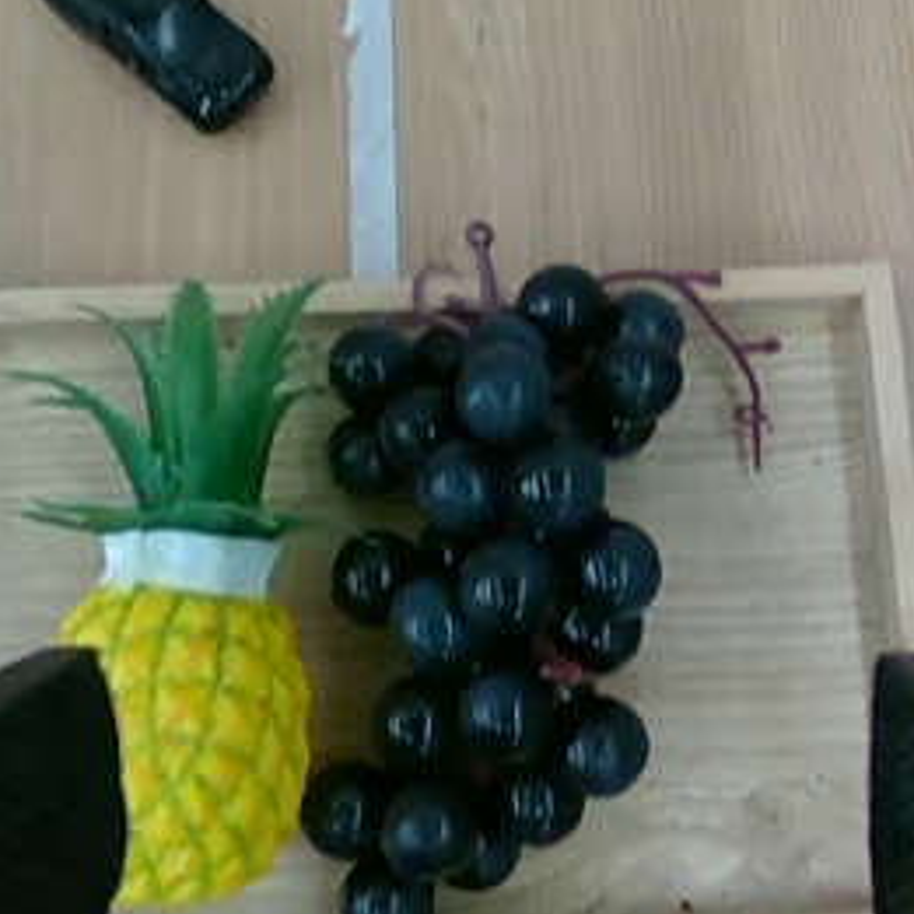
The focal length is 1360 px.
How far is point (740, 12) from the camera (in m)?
0.383
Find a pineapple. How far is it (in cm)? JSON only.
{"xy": [183, 621], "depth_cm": 27.1}
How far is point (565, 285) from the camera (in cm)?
31.1
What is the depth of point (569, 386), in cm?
31.3
